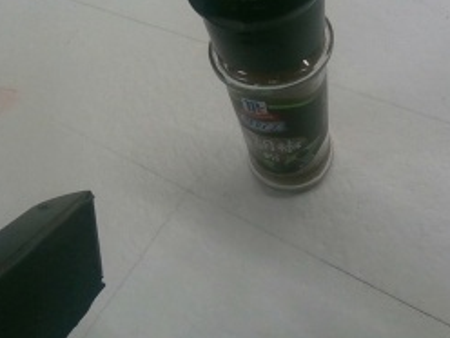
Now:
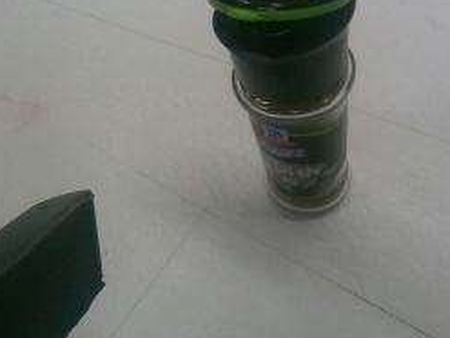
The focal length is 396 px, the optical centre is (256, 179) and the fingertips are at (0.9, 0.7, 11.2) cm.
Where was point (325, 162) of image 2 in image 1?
[306, 136]
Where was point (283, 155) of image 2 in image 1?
[263, 129]
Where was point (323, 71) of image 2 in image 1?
[300, 38]
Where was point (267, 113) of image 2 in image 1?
[245, 85]
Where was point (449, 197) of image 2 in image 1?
[430, 170]
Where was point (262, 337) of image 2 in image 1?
[247, 313]
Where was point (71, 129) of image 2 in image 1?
[49, 114]
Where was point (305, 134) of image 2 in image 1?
[284, 106]
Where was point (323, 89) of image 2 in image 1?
[301, 58]
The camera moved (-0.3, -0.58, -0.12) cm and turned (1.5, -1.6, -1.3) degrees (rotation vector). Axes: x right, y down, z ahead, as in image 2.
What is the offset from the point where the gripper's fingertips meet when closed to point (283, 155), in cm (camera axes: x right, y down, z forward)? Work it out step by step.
Same point in image 1: (263, 129)
Lens distortion: small
Corrected for the turn = (263, 129) rotated by (-1.5, 1.6, 1.3) degrees = (275, 140)
Parallax in y = 140 - 155 = -15 px
Pixels from centre = 140 - 179 = -39 px
Depth = (focal length × move down - pixels from centre × move ahead) / parallax = (396 × (-0.58) - (-39) × (-0.12)) / (-15) = (-229.68 - 4.68) / (-15) = -234.36 / (-15) = 15.6 cm
Right of the camera = (x - centre x) × depth / focal length = (283 - 256) × 15.6 / 396 = 1.1 cm
Down from the camera = (y - centre y) × depth / focal length = (155 - 179) × 15.6 / 396 = -0.9 cm
Offset = (right, down, depth) - fingertips = (1.1, -0.9, 15.6) - (0.9, 0.7, 11.2) = (0.2, -1.6, 4.4) cm
Between the fingers? no
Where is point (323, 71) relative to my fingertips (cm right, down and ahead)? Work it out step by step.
Same point in image 1: (300, 38)
Lens distortion: small
Corrected for the turn = (300, 38) rotated by (-1.5, 1.6, 1.3) degrees = (314, 50)
Parallax in y = 50 - 71 = -21 px
Pixels from centre = 50 - 179 = -129 px
Depth = (focal length × move down - pixels from centre × move ahead) / parallax = (396 × (-0.58) - (-129) × (-0.12)) / (-21) = (-229.68 - 15.48) / (-21) = -245.16 / (-21) = 11.7 cm
Right of the camera = (x - centre x) × depth / focal length = (323 - 256) × 11.7 / 396 = 2.0 cm
Down from the camera = (y - centre y) × depth / focal length = (71 - 179) × 11.7 / 396 = -3.2 cm
Offset = (right, down, depth) - fingertips = (2.0, -3.2, 11.7) - (0.9, 0.7, 11.2) = (1.1, -3.9, 0.5) cm
Between the fingers? no
